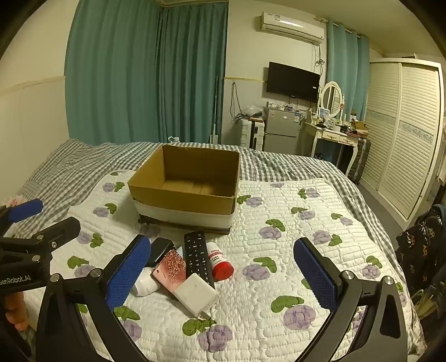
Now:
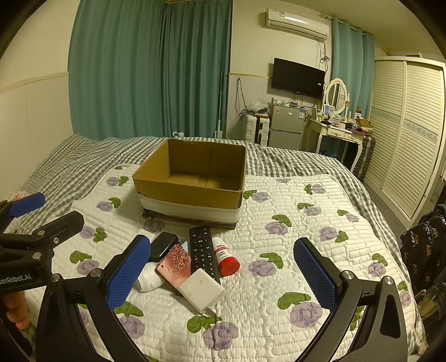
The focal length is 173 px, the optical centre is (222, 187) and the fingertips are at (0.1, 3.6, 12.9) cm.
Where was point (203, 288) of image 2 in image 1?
[197, 292]
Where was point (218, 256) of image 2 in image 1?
[212, 261]
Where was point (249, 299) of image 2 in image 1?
[243, 302]
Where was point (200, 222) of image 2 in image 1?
[194, 228]
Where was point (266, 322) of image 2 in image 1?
[260, 325]
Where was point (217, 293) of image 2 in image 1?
[211, 297]
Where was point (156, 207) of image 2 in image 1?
[151, 212]
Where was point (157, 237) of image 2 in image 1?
[152, 242]
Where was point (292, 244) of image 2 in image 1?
[286, 248]
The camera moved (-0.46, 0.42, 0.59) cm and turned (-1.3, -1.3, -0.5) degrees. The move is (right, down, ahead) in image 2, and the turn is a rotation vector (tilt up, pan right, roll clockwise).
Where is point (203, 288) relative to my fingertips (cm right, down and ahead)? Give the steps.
Match in image 1: (197, 292)
Lens distortion: too large to triangulate
Depth ≈ 20.8 cm
Right of the camera ≈ -2.7 cm
Down from the camera ≈ 14.0 cm
Offset = (right, down, depth) − fingertips = (-2.7, 14.0, 20.8) − (0.1, 3.6, 12.9) = (-2.8, 10.4, 7.9) cm
Would closing now pinch that exact spot? no
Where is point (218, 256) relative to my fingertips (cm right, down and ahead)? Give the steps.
Match in image 1: (212, 261)
Lens distortion: small
Corrected for the turn = (212, 261) rotated by (1.3, 1.3, 0.5) degrees = (215, 256)
Parallax in x = 215 − 218 = -3 px, too small to triangulate
Depth ≈ 27.9 cm
Right of the camera ≈ -0.6 cm
Down from the camera ≈ 11.9 cm
Offset = (right, down, depth) − fingertips = (-0.6, 11.9, 27.9) − (0.1, 3.6, 12.9) = (-0.7, 8.3, 15.0) cm
Would closing now pinch that exact spot? no
